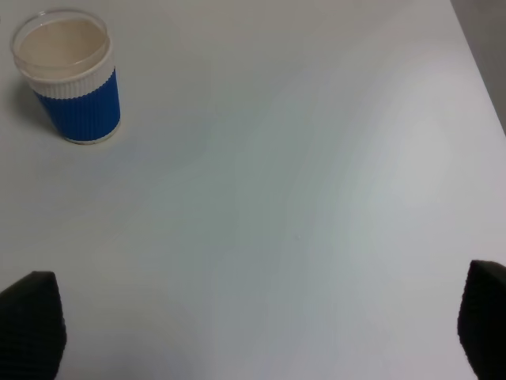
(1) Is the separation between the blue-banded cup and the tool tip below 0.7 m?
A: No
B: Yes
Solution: B
